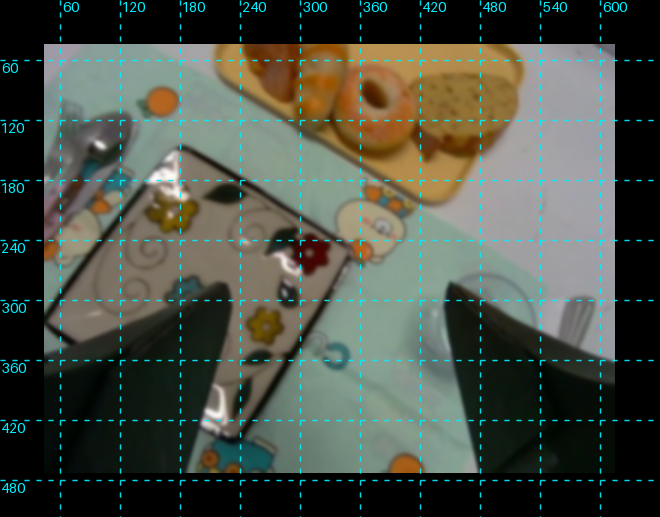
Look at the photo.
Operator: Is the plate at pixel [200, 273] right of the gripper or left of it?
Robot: left
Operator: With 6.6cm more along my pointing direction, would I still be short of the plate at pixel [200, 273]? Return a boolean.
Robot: true
